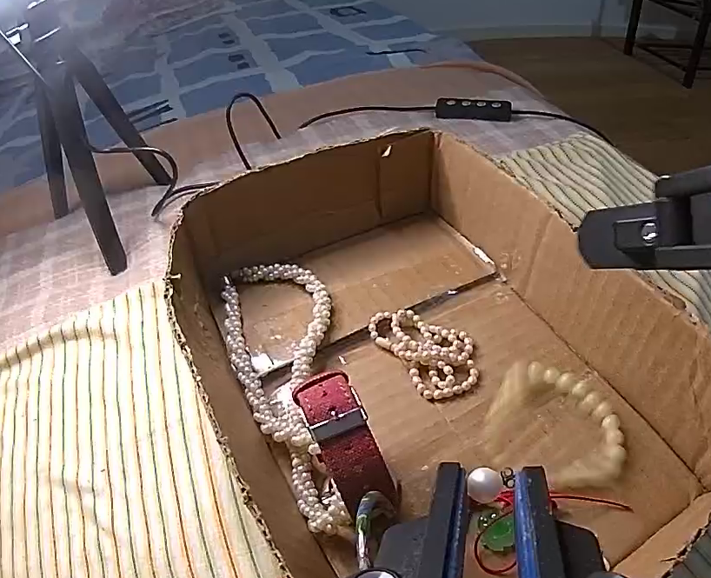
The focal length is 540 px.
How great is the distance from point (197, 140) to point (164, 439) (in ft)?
1.07

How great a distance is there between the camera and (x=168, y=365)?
0.28m

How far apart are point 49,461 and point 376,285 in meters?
0.21

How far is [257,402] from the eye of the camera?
9.58 inches

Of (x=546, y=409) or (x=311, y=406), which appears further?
(x=546, y=409)

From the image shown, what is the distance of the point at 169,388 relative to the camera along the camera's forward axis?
0.27 m

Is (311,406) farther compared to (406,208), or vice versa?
(406,208)

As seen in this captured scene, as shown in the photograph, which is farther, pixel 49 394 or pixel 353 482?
pixel 49 394

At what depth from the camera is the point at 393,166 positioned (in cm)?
32.3

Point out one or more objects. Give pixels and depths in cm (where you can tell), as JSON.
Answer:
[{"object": "red watch strap", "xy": [342, 436], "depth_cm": 17.1}, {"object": "cream bead bracelet", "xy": [564, 428]}, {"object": "long pearl necklace", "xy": [277, 354]}, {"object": "open cardboard box", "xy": [660, 319], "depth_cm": 20.0}, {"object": "smaller pearl strand", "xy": [429, 362]}, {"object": "pearl pendant", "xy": [483, 484]}]

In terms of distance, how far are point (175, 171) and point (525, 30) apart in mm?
1754

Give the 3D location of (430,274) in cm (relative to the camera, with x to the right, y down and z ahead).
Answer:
(4.2, -0.8, 30.1)

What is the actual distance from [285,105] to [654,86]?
1419mm

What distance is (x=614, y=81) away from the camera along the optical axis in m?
1.45

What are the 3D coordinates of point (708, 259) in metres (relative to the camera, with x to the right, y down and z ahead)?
(0.058, -0.006, 0.076)

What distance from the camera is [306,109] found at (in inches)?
20.16

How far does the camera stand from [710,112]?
1.29 m

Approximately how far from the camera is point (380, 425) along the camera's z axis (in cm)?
23.6
